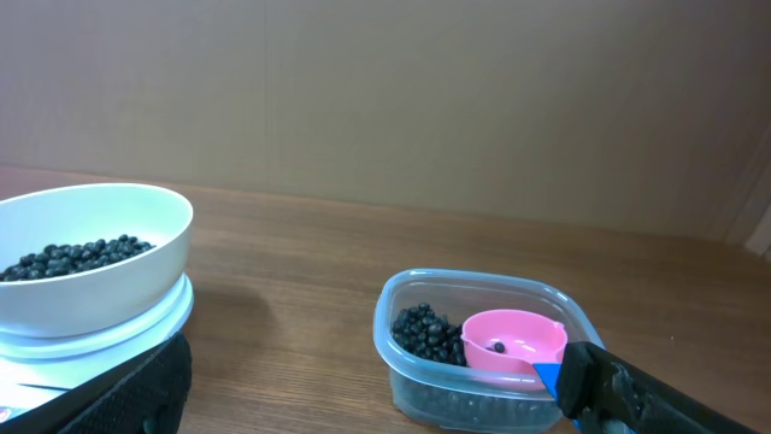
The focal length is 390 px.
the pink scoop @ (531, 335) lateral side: right
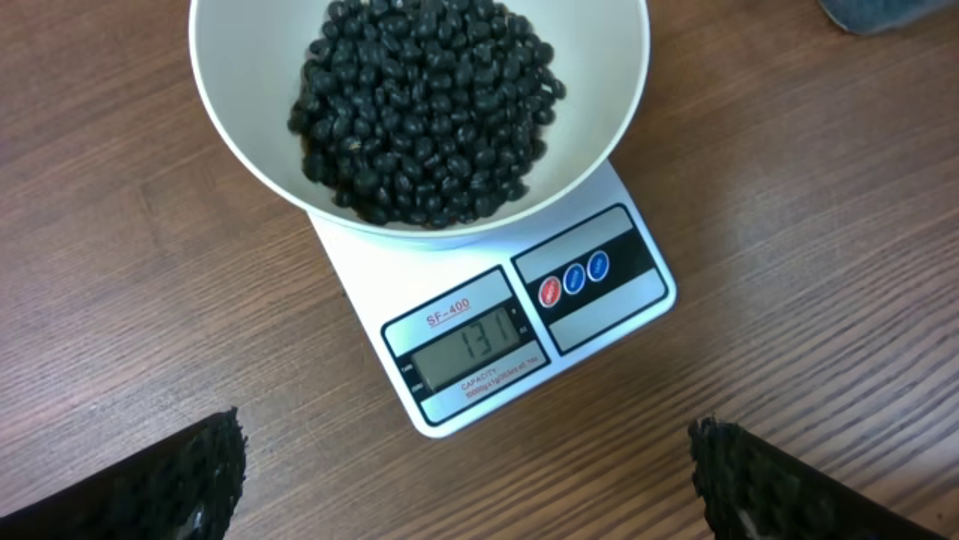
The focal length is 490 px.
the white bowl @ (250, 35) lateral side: left
